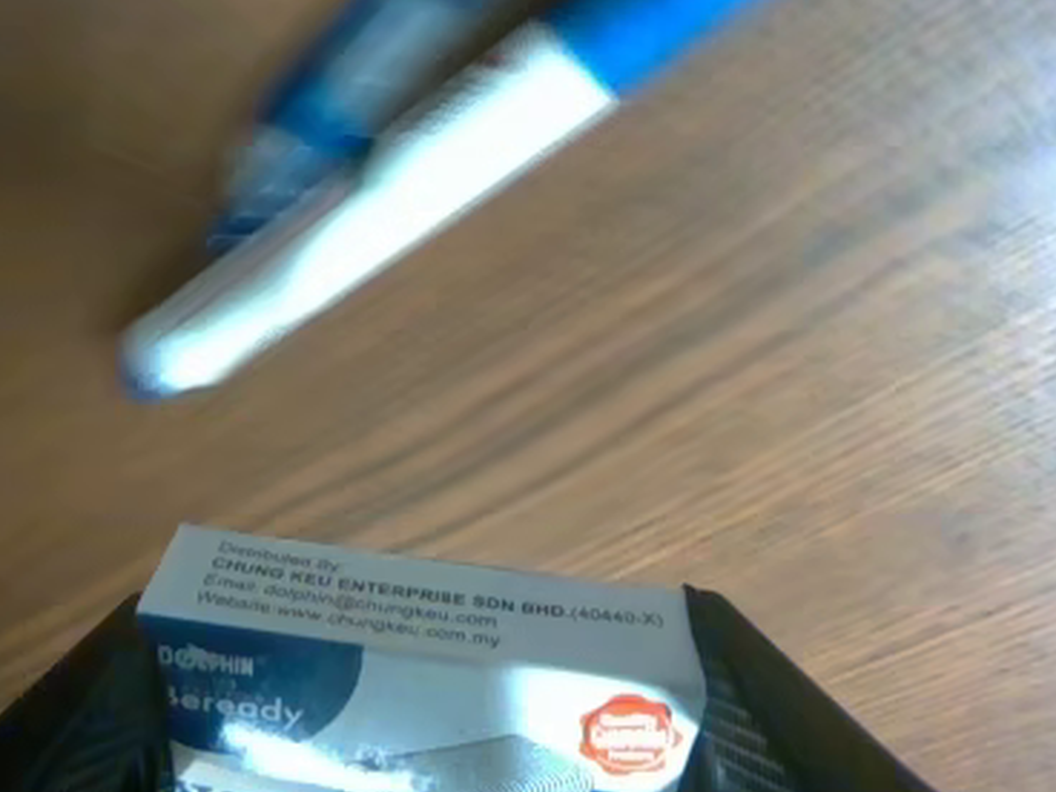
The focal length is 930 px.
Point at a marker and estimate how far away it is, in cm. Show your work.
Location: (555, 78)
Opposite edges: (436, 96), (500, 184)
Size in pixels = sqrt((500 - 436)^2 + (184 - 96)^2) = 109 px
True size: about 1.7 cm
Depth = focal length * true size / size in pixels = 930 * 1.7 / 109 = 14.5 cm
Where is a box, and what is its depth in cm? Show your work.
Location: (383, 681)
Opposite edges: (162, 667), (704, 689)
Size in pixels = sqrt((704 - 162)^2 + (689 - 667)^2) = 542 px
True size: about 4.8 cm
Depth = focal length * true size / size in pixels = 930 * 4.8 / 542 = 8.2 cm
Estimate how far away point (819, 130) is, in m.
0.151
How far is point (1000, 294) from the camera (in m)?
0.157
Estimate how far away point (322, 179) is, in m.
0.158
